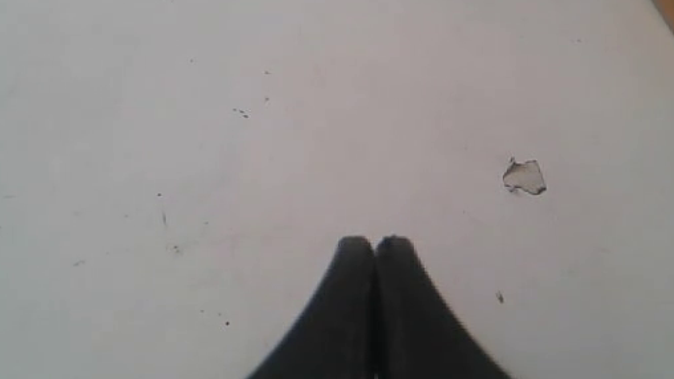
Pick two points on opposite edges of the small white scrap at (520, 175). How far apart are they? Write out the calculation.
Physical size ≈ 1.9 cm
Endpoints: (505, 174), (543, 178)
Apparent size = √((543 − 505)² + (178 − 174)²) = 38 px
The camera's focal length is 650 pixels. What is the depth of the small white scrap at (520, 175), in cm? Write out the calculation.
Distance = focal length × physical size / apparent size = 650 × 1.9 / 38 = 32.5 cm
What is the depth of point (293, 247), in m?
0.270
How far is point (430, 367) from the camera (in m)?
0.075
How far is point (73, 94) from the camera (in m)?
0.315
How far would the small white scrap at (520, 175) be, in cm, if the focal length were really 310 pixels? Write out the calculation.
Distance = focal length × physical size / apparent size = 310 × 1.9 / 38 = 15.5 cm
